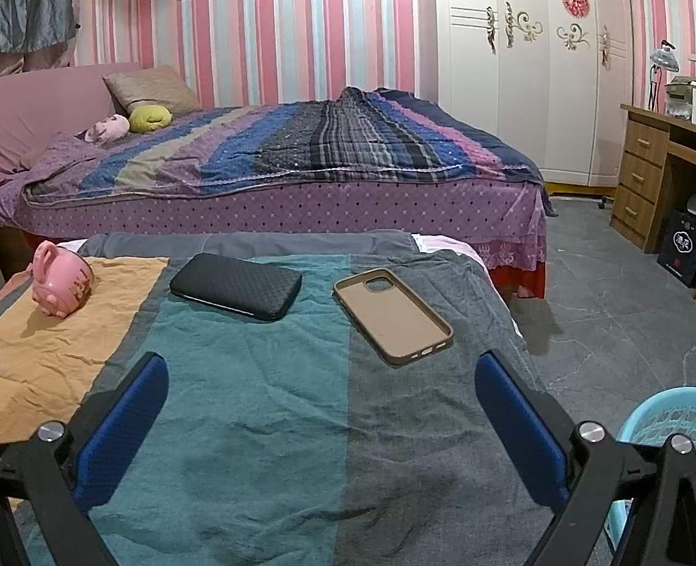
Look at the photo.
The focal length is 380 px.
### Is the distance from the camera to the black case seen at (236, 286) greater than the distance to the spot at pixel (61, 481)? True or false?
True

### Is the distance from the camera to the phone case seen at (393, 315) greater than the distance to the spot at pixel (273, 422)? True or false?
True

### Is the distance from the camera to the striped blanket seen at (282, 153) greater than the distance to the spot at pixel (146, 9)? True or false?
False

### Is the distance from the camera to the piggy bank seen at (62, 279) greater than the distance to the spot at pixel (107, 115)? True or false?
False

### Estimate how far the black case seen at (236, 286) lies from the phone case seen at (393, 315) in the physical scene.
18.2 cm

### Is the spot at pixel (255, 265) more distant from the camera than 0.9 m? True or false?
False

